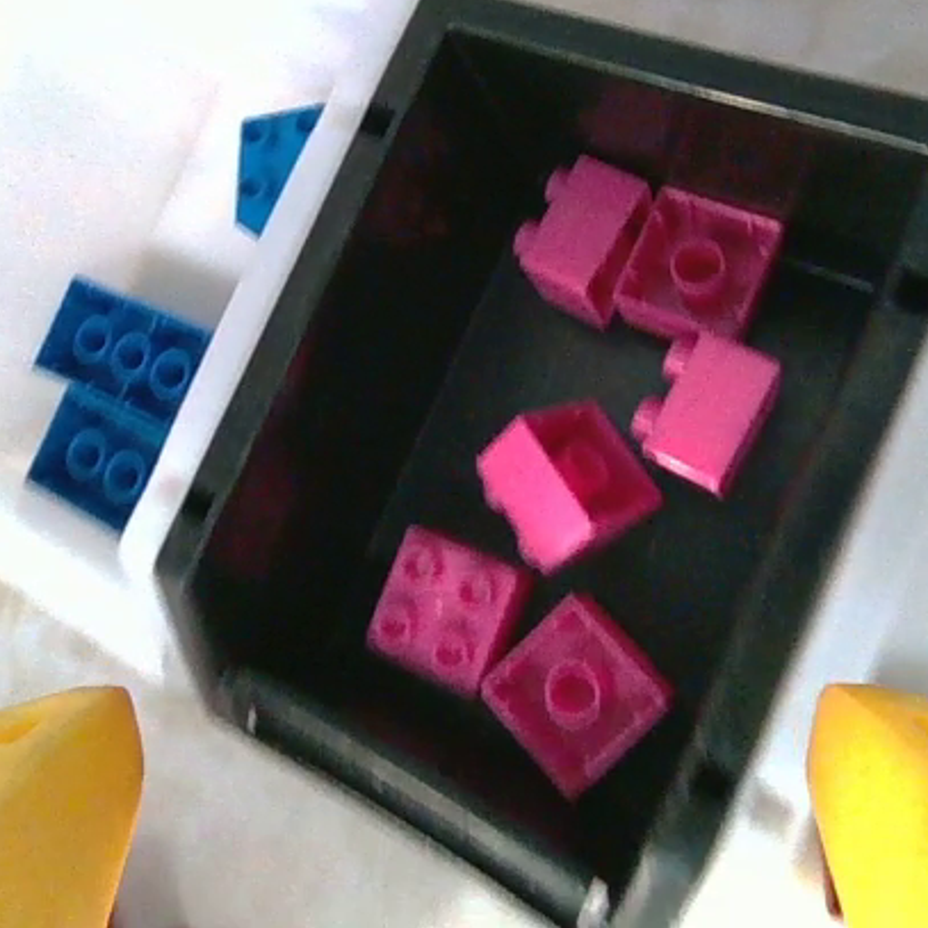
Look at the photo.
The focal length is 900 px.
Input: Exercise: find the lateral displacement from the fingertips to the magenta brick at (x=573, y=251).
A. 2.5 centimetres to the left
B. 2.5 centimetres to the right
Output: B
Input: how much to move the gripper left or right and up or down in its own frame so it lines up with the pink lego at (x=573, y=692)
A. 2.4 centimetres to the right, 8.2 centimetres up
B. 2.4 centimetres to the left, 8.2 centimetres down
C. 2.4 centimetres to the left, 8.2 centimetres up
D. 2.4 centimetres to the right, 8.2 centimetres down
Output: D
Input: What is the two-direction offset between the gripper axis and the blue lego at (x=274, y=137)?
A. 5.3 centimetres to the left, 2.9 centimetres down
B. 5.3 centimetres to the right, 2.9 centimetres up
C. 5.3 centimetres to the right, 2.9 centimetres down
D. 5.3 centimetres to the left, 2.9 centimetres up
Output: D
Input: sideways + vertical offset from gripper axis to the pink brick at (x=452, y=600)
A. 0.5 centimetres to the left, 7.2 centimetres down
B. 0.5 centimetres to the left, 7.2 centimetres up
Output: A
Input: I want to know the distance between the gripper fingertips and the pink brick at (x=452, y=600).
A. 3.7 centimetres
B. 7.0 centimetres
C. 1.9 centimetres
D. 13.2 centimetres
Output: D
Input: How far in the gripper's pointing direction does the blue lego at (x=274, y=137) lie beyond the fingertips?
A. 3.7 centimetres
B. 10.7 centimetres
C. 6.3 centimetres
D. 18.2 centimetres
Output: D
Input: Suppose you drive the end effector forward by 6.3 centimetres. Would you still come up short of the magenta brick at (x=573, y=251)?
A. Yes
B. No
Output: A
